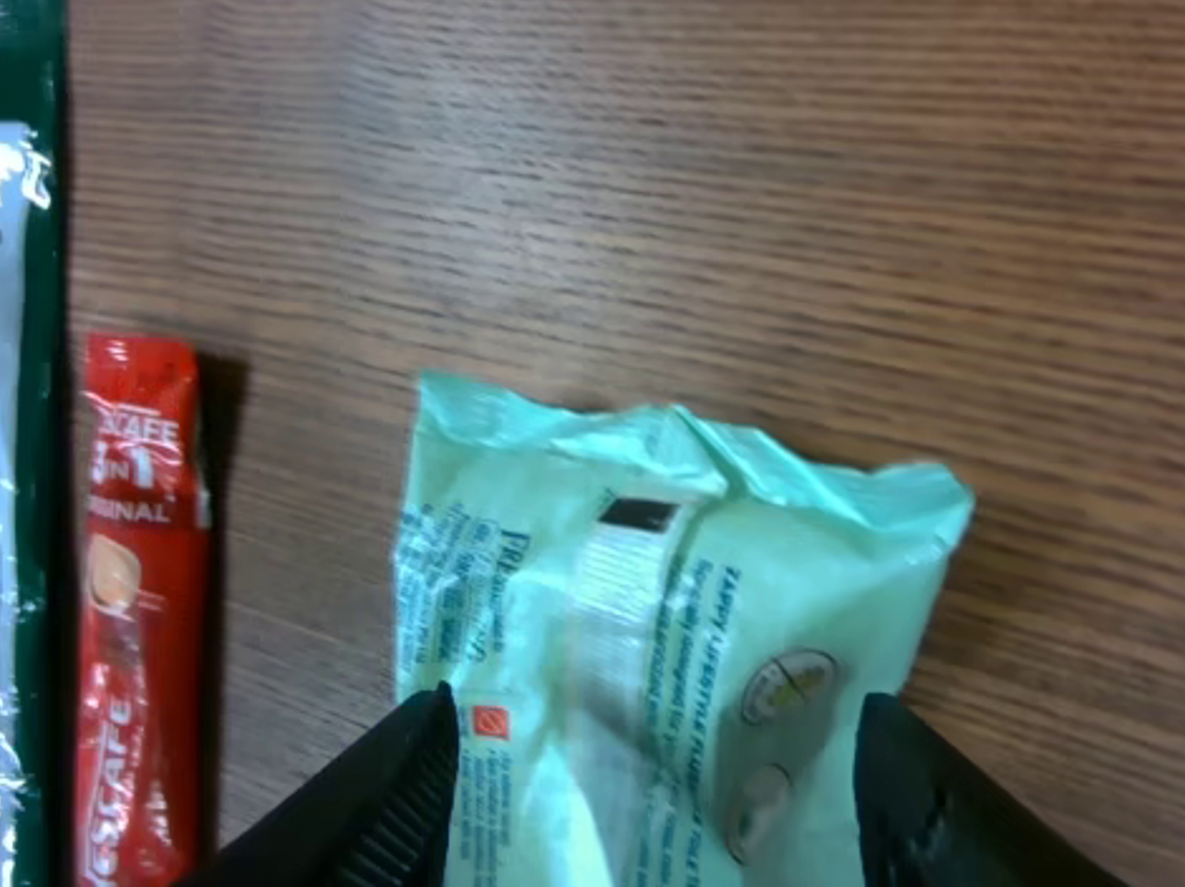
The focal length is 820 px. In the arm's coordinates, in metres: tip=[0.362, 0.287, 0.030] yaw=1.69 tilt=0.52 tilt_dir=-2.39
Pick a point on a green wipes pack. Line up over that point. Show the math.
Green wipes pack: pixel (666, 583)
Where the gripper would land: (662, 722)
Offset right in the image ~ 0.001 m
Offset up in the image ~ 0.017 m
Image right, in the arm's axes = (cos(yaw), sin(yaw)) = (cos(1.69), sin(1.69)) = (-0.119, 0.993)
Image up, in the arm's axes = (-sin(yaw), cos(yaw)) = (-0.993, -0.119)
Move = offset right * image right + offset up * image up = 0.001 * (-0.119, 0.993) + 0.017 * (-0.993, -0.119) = (-0.017, -0.001) m
Goal = tip + move = (0.362, 0.287) + (-0.017, -0.001) = (0.345, 0.286) m
Length of the move = sqrt((-0.017)**2 + (-0.001)**2) = 0.017 m
Lined up before the move (within 0.02 m)? 0.017 < 0.02, so yes
